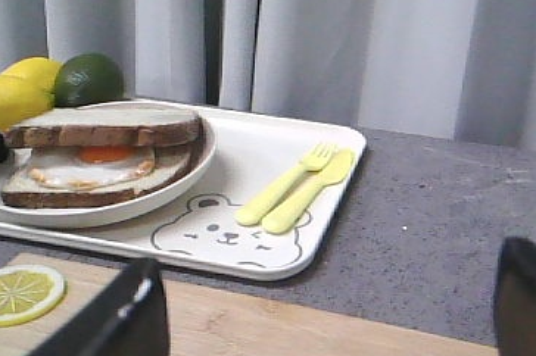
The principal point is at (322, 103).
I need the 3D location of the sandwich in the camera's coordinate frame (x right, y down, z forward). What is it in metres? (-0.180, 0.043, 0.595)
